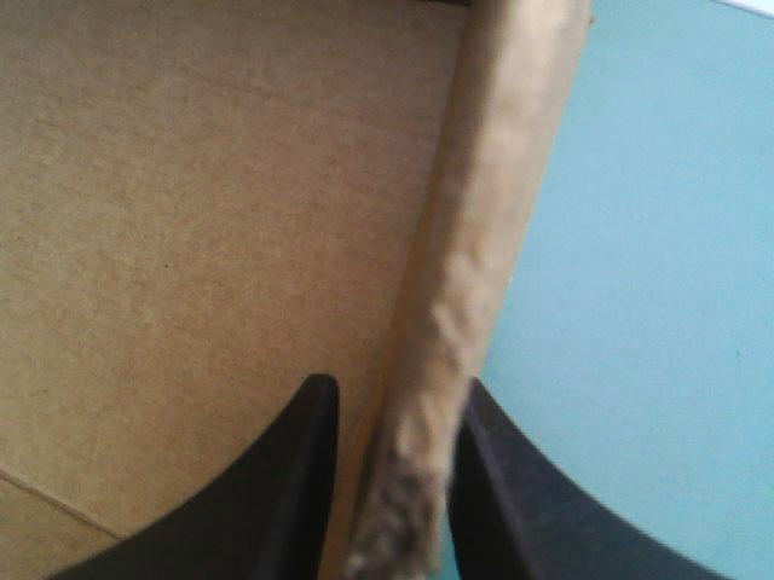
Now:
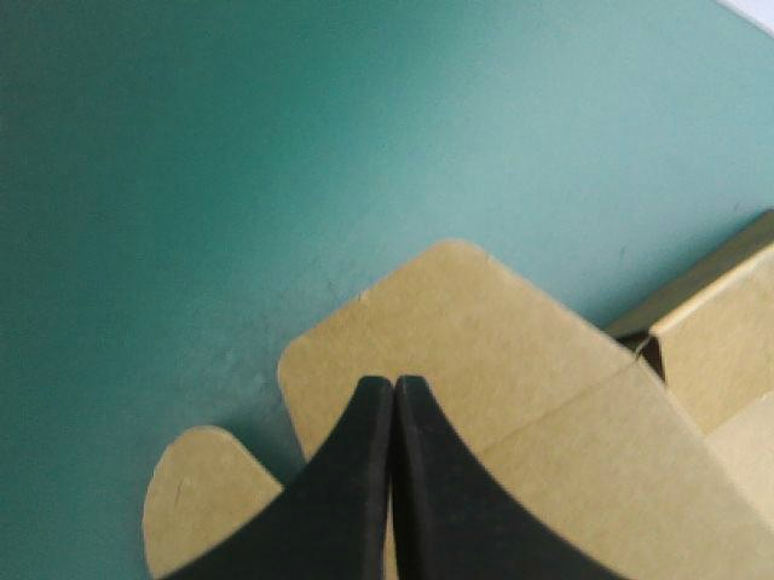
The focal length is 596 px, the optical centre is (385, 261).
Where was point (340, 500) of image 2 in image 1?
on the gripper
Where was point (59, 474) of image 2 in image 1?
out of view
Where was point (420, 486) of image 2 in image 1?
on the gripper
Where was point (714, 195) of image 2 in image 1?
out of view
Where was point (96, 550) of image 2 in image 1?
out of view
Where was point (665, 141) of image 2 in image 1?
out of view
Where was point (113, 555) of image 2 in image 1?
out of view
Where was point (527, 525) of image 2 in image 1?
on the gripper
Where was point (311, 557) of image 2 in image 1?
on the gripper
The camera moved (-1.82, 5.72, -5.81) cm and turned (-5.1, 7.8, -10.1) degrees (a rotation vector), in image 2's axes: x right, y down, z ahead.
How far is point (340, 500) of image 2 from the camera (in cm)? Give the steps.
In image 1: it moves with the camera, so can't triangulate
Estimated depth ~ 7.5 cm
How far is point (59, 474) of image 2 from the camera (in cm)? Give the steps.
In image 1: out of view, so can't triangulate
Estimated depth ~ 33.9 cm
